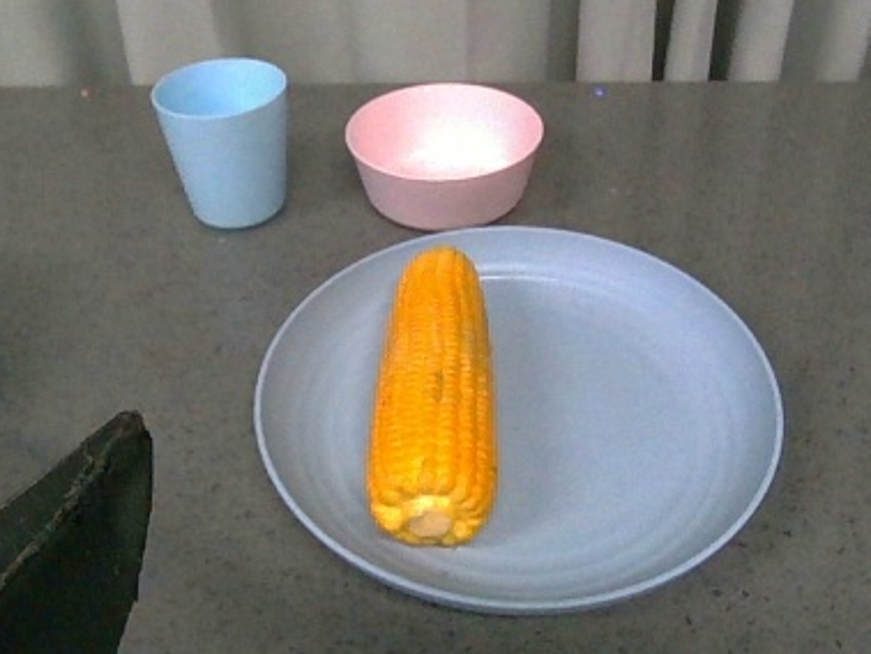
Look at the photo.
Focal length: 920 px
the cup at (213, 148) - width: 0.07 metres.
